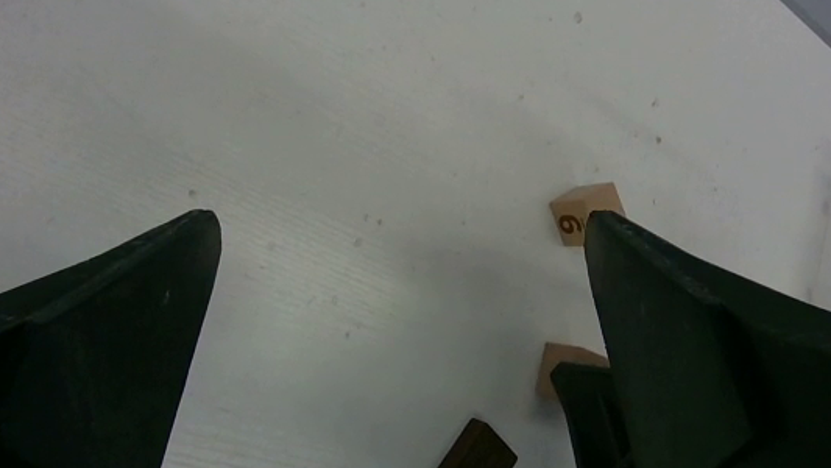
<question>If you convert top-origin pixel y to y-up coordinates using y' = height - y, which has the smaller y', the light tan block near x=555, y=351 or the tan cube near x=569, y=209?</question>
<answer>the light tan block</answer>
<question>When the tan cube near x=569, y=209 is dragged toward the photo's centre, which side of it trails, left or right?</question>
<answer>right</answer>
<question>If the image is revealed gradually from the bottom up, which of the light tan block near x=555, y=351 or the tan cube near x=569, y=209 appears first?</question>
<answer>the light tan block</answer>
